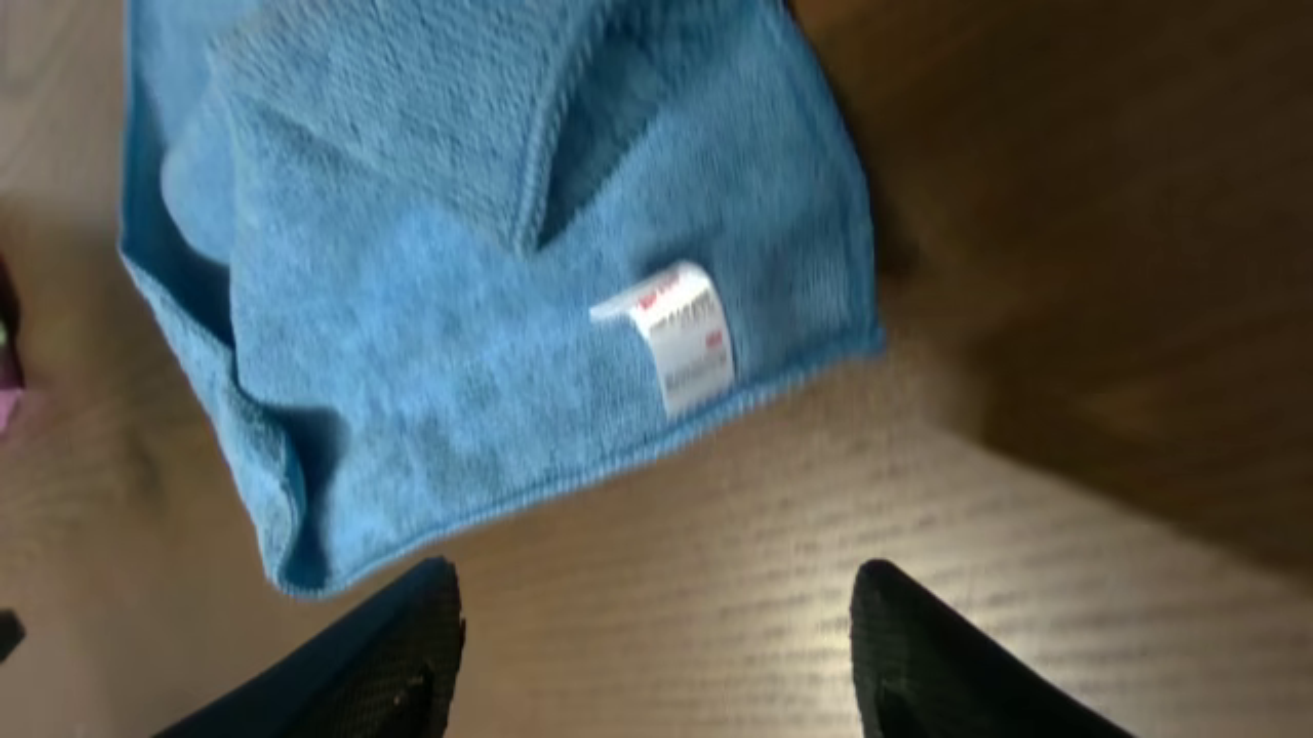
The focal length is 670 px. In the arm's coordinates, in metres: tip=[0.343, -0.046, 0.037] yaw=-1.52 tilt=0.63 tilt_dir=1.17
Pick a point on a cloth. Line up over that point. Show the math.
Cloth: pixel (421, 167)
Spot straight below the gripper: (784, 503)
Gap right in the picture ~ -0.038 m
Gap up in the picture ~ 0.063 m
Picture right, in the arm's axes = (cos(yaw), sin(yaw)) = (cos(-1.52), sin(-1.52)) = (0.051, -0.999)
Picture up, in the arm's axes = (-sin(yaw), cos(yaw)) = (0.999, 0.051)
Move = gap right * picture right + gap up * picture up = -0.038 * (0.051, -0.999) + 0.063 * (0.999, 0.051) = (0.061, 0.041) m
New position = tip + move = (0.343, -0.046) + (0.061, 0.041) = (0.404, -0.005) m
Length of the move = sqrt(0.061**2 + 0.041**2) = 0.073 m
Lined up to begin with (within 0.02 m)? 0.073 >= 0.02, so no
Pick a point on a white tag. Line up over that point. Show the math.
White tag: pixel (671, 308)
Spot straight below the gripper: (784, 503)
Gap right in the picture ~ -0.024 m
Gap up in the picture ~ 0.039 m
Picture right, in the arm's axes = (cos(yaw), sin(yaw)) = (cos(-1.52), sin(-1.52)) = (0.051, -0.999)
Picture up, in the arm's axes = (-sin(yaw), cos(yaw)) = (0.999, 0.051)
Move = gap right * picture right + gap up * picture up = -0.024 * (0.051, -0.999) + 0.039 * (0.999, 0.051) = (0.038, 0.026) m
New position = tip + move = (0.343, -0.046) + (0.038, 0.026) = (0.381, -0.020) m
Length of the move = sqrt(0.038**2 + 0.026**2) = 0.046 m
Lined up to begin with (within 0.02 m)? 0.046 >= 0.02, so no
